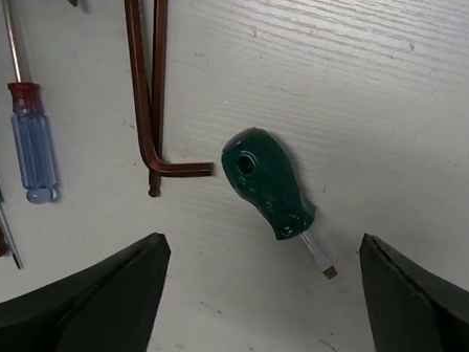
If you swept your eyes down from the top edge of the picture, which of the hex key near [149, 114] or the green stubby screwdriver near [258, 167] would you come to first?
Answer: the hex key
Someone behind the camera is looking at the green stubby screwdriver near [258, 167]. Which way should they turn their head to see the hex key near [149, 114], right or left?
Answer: left
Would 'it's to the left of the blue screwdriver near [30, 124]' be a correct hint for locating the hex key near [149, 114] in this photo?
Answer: no
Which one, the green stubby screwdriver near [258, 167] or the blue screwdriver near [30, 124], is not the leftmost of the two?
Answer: the green stubby screwdriver
